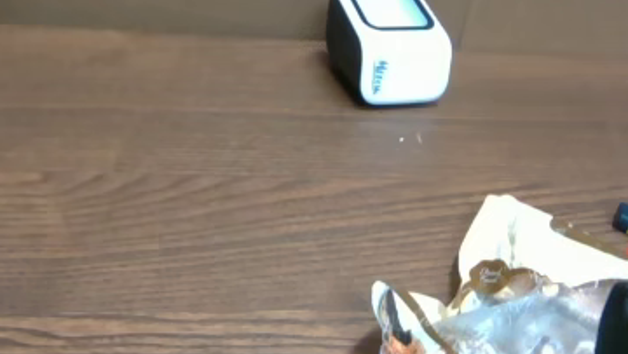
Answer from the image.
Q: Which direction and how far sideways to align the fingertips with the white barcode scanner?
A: 9.7 cm to the right.
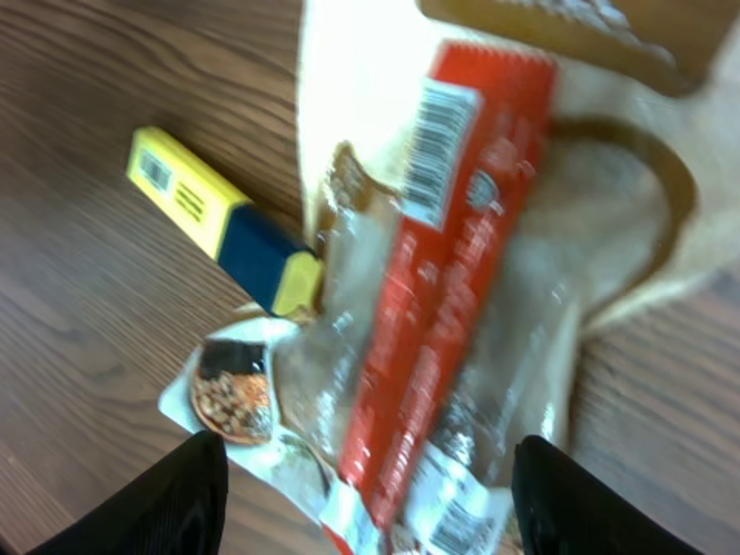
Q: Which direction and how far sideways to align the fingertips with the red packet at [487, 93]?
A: 2.5 cm to the right.
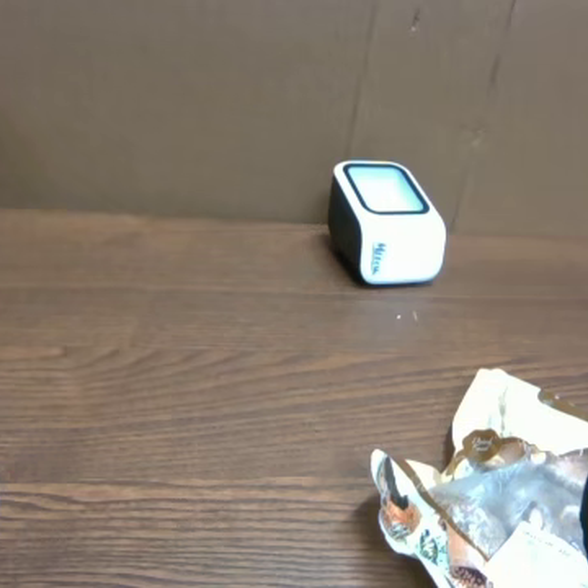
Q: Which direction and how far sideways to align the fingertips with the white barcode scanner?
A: 9.7 cm to the right.
